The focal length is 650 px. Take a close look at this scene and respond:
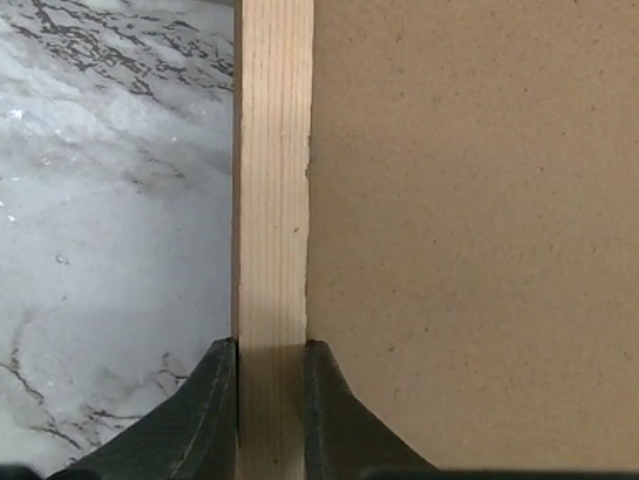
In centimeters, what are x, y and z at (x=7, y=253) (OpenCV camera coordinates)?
(-8.4, 0.4, 17.2)

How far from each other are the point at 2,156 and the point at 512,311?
0.139 metres

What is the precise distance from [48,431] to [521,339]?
13.3cm

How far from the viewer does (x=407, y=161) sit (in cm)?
16.1

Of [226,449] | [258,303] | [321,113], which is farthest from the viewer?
[321,113]

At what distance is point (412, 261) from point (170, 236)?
0.068 metres

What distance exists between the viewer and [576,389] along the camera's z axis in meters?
0.172

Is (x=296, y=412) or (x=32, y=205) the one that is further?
(x=32, y=205)

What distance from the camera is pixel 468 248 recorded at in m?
0.164

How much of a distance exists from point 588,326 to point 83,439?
0.469 ft

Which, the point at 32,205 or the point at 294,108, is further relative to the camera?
the point at 32,205

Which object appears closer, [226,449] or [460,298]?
[226,449]

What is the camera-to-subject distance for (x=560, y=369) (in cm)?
17.1

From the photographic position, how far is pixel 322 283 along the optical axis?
0.161 meters

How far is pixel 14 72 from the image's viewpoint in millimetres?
168

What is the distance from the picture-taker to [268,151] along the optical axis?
135 mm

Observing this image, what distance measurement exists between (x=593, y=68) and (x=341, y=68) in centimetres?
6.3

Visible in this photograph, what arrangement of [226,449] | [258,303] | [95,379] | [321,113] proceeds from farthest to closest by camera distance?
[95,379], [321,113], [258,303], [226,449]

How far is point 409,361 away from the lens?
0.165 m

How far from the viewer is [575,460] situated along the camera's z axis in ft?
0.574

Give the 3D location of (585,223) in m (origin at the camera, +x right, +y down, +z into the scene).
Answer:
(0.068, -0.004, 0.168)

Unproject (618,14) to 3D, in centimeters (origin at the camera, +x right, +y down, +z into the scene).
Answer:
(7.4, -5.6, 16.5)

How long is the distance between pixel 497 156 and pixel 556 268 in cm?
3.3
